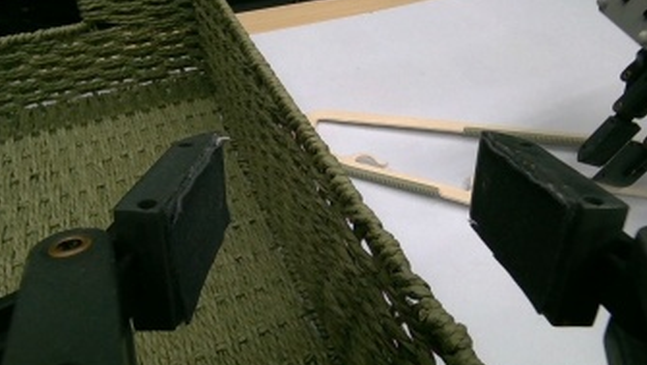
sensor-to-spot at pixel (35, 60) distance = 32.6 cm
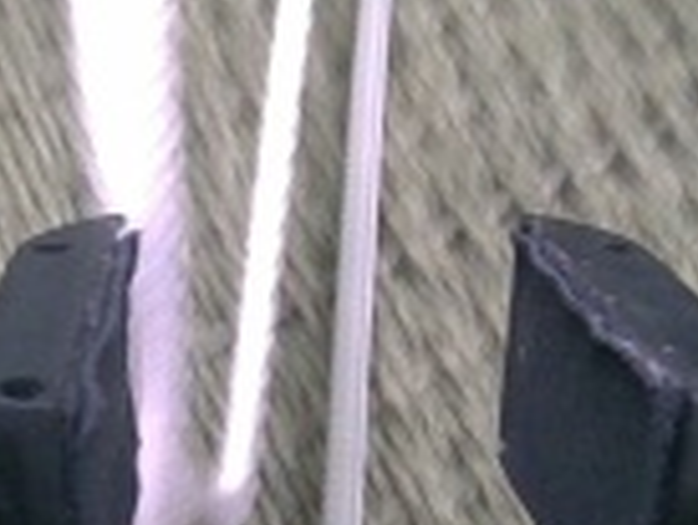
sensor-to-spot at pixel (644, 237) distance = 22.6 cm
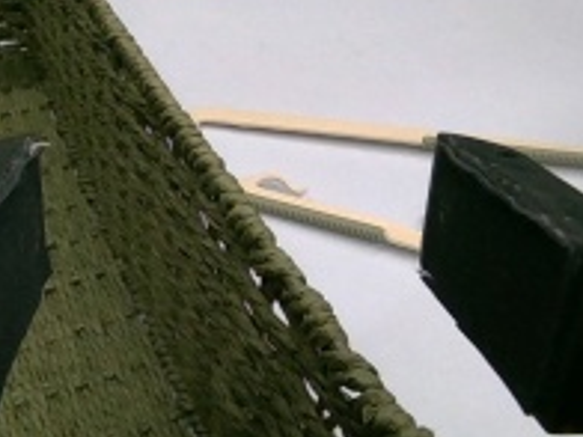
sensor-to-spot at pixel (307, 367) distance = 14.1 cm
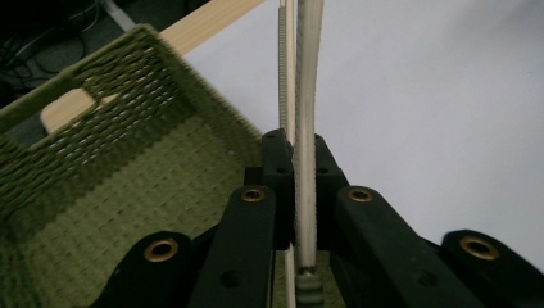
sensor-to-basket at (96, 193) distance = 32.9 cm
